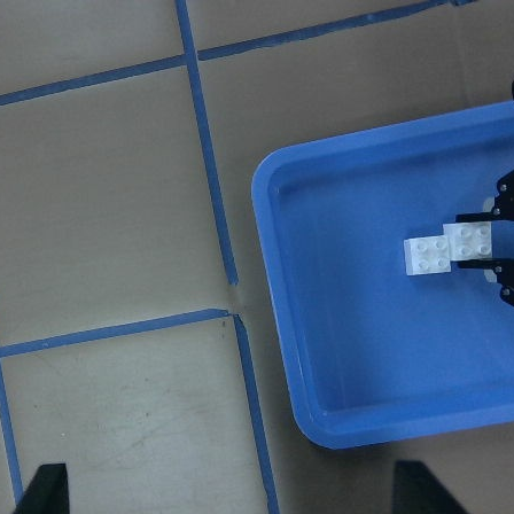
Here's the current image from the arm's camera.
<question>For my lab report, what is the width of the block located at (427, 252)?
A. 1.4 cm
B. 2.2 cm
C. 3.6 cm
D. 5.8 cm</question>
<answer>C.</answer>
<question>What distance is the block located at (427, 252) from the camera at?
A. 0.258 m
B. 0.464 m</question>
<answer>B.</answer>
